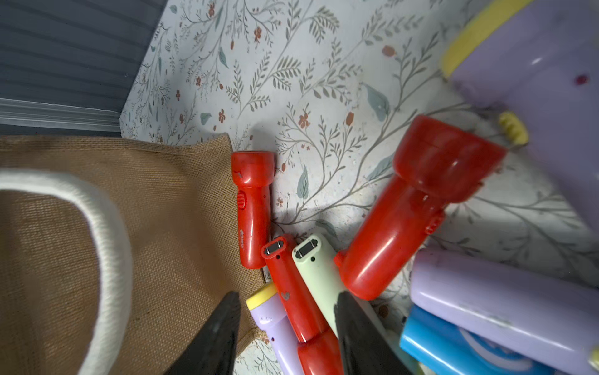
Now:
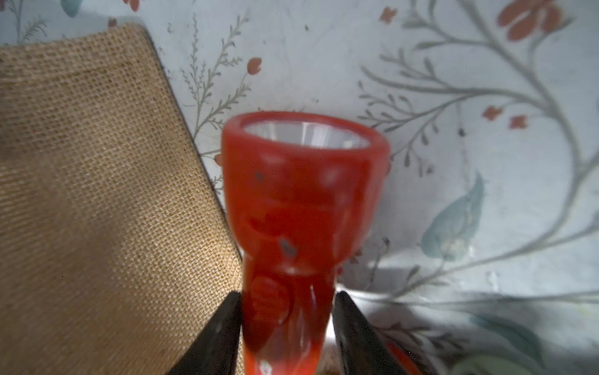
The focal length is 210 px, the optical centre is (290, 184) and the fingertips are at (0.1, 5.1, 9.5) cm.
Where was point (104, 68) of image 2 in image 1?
[215, 148]
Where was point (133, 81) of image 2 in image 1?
[222, 152]
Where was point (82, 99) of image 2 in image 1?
[207, 158]
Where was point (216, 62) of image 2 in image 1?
[241, 137]
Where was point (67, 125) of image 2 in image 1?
[202, 166]
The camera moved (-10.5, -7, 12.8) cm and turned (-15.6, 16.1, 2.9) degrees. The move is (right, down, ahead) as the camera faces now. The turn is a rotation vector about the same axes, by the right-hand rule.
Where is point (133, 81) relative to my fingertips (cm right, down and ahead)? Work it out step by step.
Match in image 1: (222, 152)
Lens distortion: small
Without the rotation = (222, 152) rotated by (15.6, -16.1, -2.9) degrees = (134, 85)
Parallax in y = 85 - 81 = 4 px, too small to triangulate
Depth: about 10.0 cm
Right of the camera: about -7.5 cm
Down from the camera: about -4.5 cm
From the fingertips = (right, down, depth) - fingertips = (-7.5, -4.5, 10.0) - (0.1, 5.1, 9.5) = (-7.6, -9.6, 0.5) cm
Would the fingertips close on that exact spot? no
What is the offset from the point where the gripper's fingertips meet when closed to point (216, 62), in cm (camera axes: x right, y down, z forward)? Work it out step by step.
Match in image 1: (241, 137)
Lens distortion: small
Without the rotation = (241, 137) rotated by (15.6, -16.1, -2.9) degrees = (157, 65)
Parallax in x = 157 - 216 = -59 px
Pixels from centre = 157 - 290 = -133 px
Depth = (focal length * move right - pixels from centre * move ahead) / parallax = (210 * (-10.5) - (-133) * 12.8) / (-59) = (-2205 - (-1702.4)) / (-59) = -502.6 / (-59) = 8.5 cm
Right of the camera: about -3.0 cm
Down from the camera: about -4.6 cm
From the fingertips = (right, down, depth) - fingertips = (-3.0, -4.6, 8.5) - (0.1, 5.1, 9.5) = (-3.1, -9.7, -1.0) cm
Would the fingertips close on that exact spot? no
